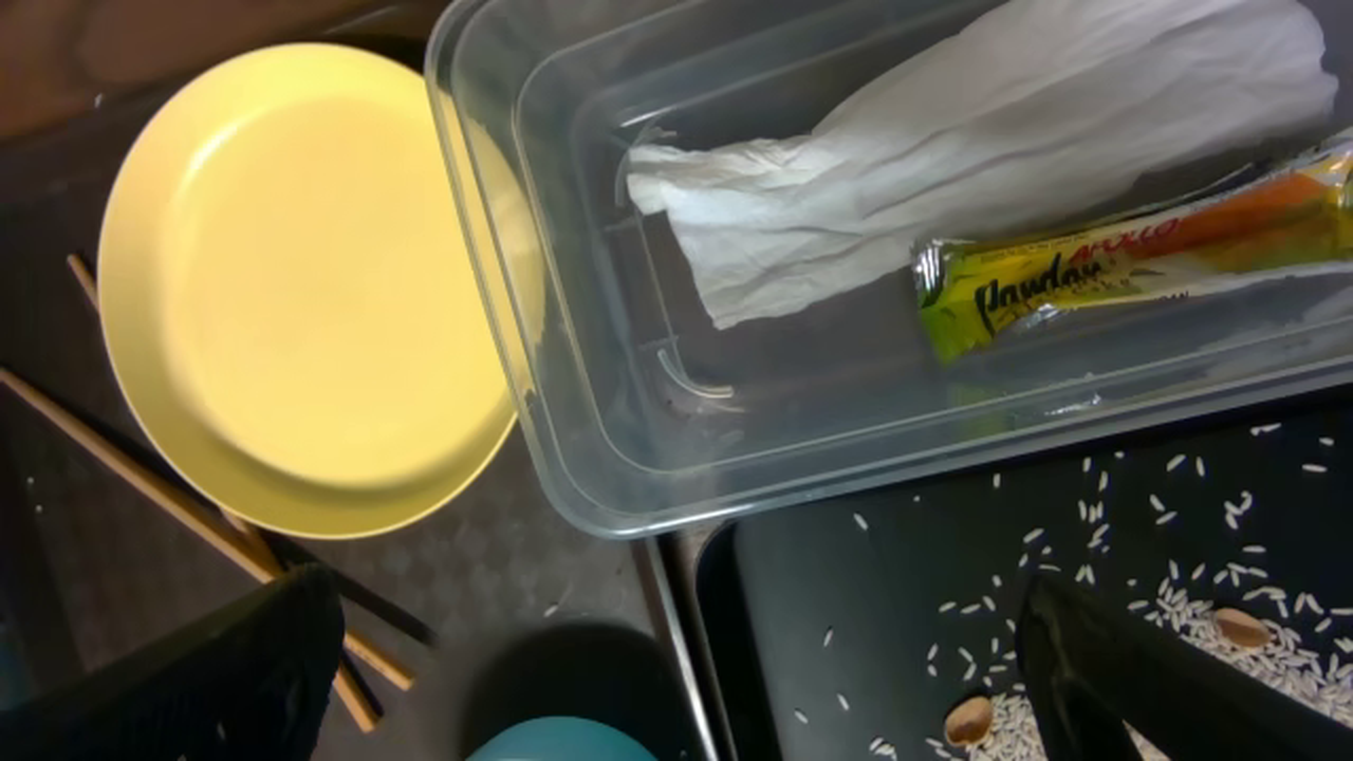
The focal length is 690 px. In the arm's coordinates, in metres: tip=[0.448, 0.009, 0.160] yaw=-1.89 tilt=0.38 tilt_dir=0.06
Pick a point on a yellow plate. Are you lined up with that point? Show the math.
Yellow plate: pixel (303, 349)
Spot straight below the gripper: (713, 506)
Offset right in the picture ≈ -0.178 m
Offset up in the picture ≈ 0.032 m
Picture right, in the arm's axes = (cos(yaw), sin(yaw)) = (cos(-1.89), sin(-1.89)) = (-0.314, -0.949)
Picture up, in the arm's axes = (-sin(yaw), cos(yaw)) = (0.949, -0.314)
Move = offset right * picture right + offset up * picture up = -0.178 * (-0.314, -0.949) + 0.032 * (0.949, -0.314) = (0.086, 0.159) m
New position = tip + move = (0.448, 0.009) + (0.086, 0.159) = (0.534, 0.168) m
Length of the move = sqrt(0.086^2 + 0.159^2) = 0.181 m
Lined up (within 0.02 m)? 0.181 >= 0.02, so no
